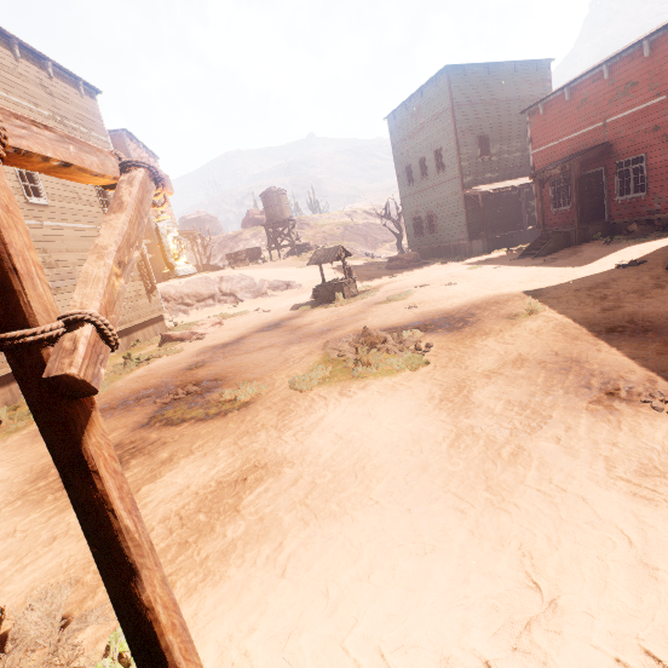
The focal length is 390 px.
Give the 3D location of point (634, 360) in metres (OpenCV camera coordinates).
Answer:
(4.19, 0.36, 5.16)

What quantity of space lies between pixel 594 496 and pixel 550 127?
21197mm

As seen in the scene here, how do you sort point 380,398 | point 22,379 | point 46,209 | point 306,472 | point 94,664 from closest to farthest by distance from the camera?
point 22,379, point 94,664, point 306,472, point 380,398, point 46,209

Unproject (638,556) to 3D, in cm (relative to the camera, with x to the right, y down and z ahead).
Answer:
(201, 146, 243)

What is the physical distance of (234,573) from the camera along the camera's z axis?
314cm

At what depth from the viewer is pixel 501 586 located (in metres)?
2.47

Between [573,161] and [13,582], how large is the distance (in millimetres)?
19857

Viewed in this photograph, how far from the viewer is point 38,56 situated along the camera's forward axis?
14.8 m

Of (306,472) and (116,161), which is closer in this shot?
(116,161)

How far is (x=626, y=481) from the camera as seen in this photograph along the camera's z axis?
121 inches

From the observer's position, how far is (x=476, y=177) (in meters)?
24.3

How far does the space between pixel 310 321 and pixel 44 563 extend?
34.1 feet

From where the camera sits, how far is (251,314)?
19564 millimetres

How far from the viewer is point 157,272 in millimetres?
31314

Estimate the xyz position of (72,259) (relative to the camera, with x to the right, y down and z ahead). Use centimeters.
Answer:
(-924, -263, 1426)

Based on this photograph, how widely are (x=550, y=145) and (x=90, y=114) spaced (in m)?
21.3

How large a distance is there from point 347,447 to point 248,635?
7.58 feet

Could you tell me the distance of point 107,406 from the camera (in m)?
8.91

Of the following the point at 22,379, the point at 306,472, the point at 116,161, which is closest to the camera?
the point at 22,379

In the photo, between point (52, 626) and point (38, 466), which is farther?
point (38, 466)

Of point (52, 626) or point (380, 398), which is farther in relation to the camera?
point (380, 398)

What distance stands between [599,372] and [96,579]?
6.12 meters

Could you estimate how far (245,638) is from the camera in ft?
8.43
